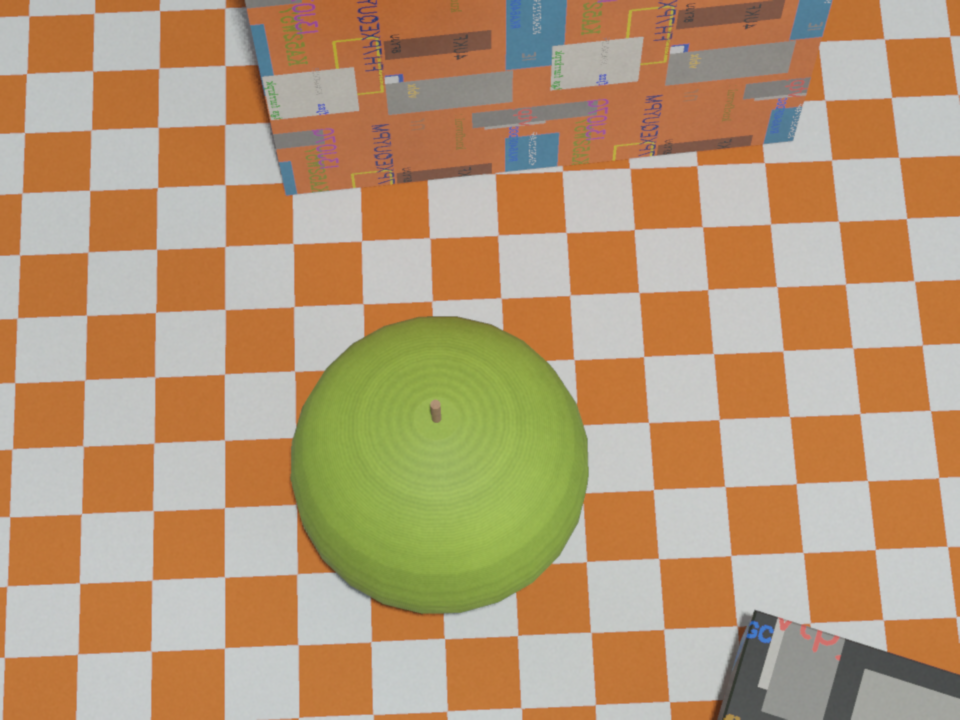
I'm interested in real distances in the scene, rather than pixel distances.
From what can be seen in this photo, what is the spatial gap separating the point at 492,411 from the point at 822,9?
0.142 metres

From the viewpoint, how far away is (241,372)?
0.625m

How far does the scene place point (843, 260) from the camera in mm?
636

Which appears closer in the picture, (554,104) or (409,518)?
(409,518)

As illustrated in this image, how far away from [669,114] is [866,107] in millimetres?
69

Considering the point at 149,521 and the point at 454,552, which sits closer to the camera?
the point at 454,552

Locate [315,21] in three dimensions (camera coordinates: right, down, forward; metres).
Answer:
(-0.042, -0.086, 0.553)

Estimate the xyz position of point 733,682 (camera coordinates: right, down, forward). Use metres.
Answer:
(0.065, 0.082, 0.556)

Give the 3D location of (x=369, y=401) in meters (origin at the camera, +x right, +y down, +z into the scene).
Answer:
(-0.028, 0.010, 0.547)

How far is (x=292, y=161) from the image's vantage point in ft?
2.048

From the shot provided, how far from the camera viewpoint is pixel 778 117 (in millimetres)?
634

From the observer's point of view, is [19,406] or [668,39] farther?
[19,406]

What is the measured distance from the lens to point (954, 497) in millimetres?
610

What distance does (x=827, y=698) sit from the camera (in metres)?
0.553

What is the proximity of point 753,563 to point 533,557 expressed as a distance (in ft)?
0.259

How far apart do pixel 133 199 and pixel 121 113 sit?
2.9 cm

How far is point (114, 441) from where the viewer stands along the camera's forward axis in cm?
61.8

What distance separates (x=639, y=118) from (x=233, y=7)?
135mm

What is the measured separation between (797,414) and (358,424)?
141 mm

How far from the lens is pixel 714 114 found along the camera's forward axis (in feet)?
2.058

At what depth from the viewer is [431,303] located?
2.075ft

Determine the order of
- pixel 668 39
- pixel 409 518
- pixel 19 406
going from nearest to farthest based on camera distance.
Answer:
pixel 409 518 → pixel 668 39 → pixel 19 406

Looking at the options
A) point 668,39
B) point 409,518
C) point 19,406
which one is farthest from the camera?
point 19,406
